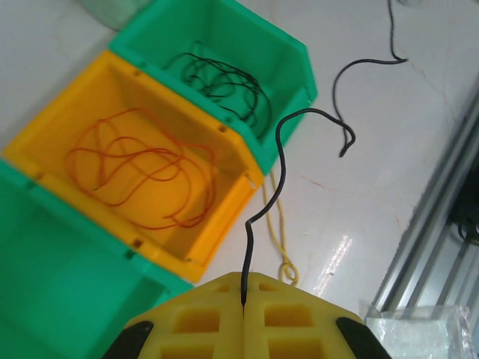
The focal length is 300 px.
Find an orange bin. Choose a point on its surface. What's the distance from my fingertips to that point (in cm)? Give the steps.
Where the fingertips would meet: pixel (244, 288), depth ≈ 9.4 cm
Orange bin: pixel (153, 168), depth ≈ 30.7 cm
Forward = object depth − fingertip depth = 30.7 − 9.4 = 21.3 cm
Right of the fingertips ≈ -9.1 cm
Down from the fingertips ≈ -4.6 cm
Total distance = √(forward² + right² + down²) = √(21.3² + (-9.1)² + (-4.6)²) = 23.6 cm
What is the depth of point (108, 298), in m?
0.268
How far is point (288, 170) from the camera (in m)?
0.337
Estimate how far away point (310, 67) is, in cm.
30.5
